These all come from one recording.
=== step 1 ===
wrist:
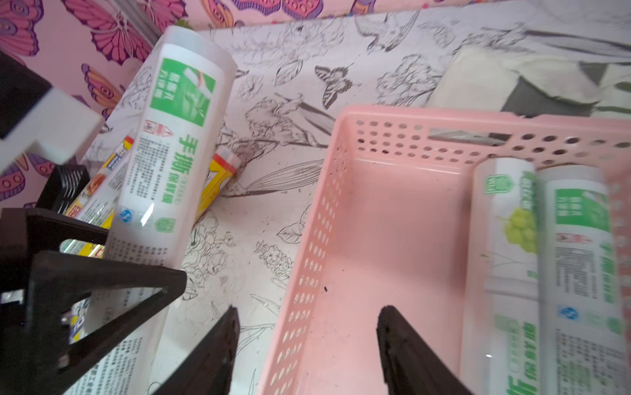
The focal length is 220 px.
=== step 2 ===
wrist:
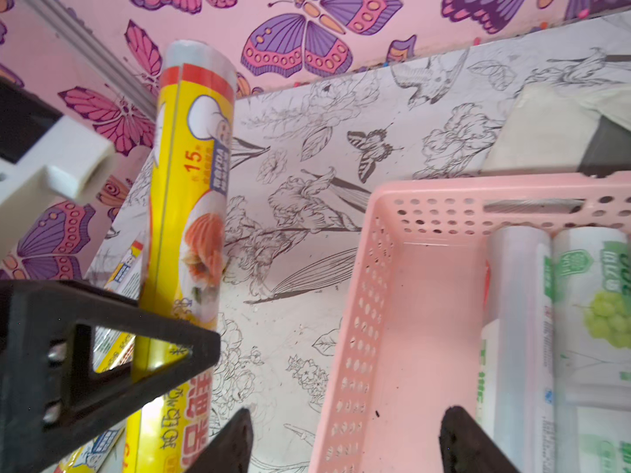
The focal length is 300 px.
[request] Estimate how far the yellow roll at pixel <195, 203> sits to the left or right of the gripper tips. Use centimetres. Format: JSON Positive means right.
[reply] {"right_cm": -7.9}
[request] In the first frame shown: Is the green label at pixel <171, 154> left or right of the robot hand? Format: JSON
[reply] {"estimate": "left"}
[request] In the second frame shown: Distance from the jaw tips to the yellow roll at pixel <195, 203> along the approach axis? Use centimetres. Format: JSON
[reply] {"estimate_cm": 8.3}
